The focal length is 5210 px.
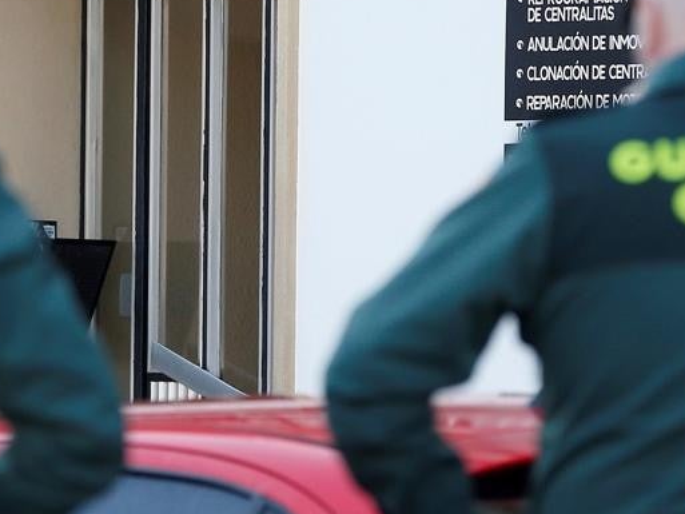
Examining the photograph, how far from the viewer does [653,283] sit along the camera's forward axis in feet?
20.9

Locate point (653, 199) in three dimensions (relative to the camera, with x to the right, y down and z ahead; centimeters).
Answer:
(38, -7, 640)

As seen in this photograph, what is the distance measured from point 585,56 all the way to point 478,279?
1168 centimetres

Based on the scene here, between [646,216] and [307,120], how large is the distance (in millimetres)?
12296

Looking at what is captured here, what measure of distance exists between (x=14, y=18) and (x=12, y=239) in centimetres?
1411

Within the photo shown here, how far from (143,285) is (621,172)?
14.7 metres

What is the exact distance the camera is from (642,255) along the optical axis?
6.39 m

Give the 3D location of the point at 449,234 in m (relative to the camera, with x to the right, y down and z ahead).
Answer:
(0.13, -0.03, 6.54)

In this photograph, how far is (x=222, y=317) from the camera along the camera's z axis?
20.9m

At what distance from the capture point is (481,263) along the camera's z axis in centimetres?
642

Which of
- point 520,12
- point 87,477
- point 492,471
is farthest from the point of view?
point 520,12

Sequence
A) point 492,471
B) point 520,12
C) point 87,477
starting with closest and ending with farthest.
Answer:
point 87,477, point 492,471, point 520,12

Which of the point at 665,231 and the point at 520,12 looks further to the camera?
the point at 520,12

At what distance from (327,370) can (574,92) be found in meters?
11.4

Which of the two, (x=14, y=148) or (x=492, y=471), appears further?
(x=14, y=148)

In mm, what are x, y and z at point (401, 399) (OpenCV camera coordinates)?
(73, 178, 6520)

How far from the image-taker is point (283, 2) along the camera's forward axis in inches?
735

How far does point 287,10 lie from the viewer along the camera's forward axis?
18.6 metres

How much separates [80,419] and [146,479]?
6.59ft

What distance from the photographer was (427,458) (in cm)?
660

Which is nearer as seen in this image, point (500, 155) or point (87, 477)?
point (87, 477)

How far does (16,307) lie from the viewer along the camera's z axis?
596 centimetres

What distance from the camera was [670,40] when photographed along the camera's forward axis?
6.63m
